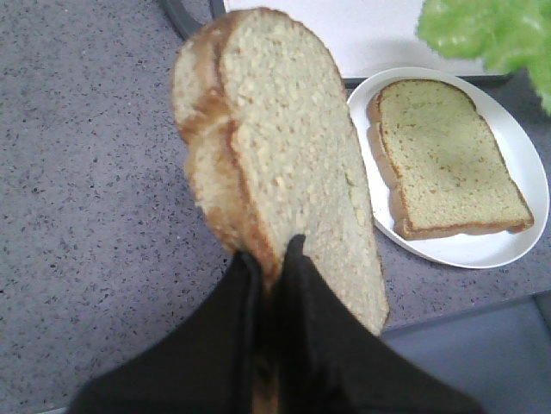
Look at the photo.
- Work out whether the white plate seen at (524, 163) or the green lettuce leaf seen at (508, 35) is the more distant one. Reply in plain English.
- My answer is the white plate.
